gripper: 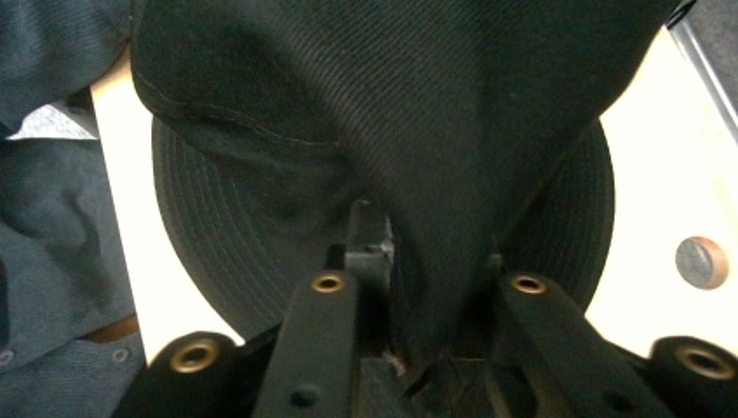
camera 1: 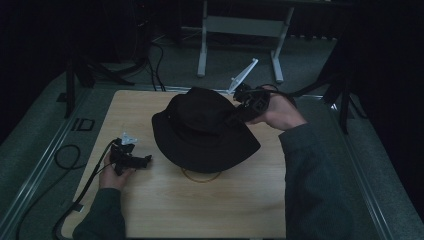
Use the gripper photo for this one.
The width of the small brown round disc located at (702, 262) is 46 mm.
